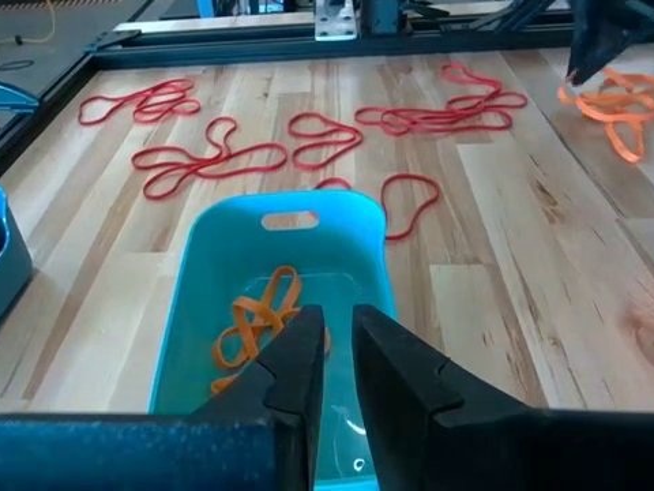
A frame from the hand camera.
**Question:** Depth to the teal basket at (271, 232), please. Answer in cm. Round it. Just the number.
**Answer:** 27

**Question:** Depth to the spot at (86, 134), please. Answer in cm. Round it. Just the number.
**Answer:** 43

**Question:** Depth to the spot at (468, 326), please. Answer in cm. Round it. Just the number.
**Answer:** 25

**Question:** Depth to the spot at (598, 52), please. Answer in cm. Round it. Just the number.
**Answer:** 39

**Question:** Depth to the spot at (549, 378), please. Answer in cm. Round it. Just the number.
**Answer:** 23

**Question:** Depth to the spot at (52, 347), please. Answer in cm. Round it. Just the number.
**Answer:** 25

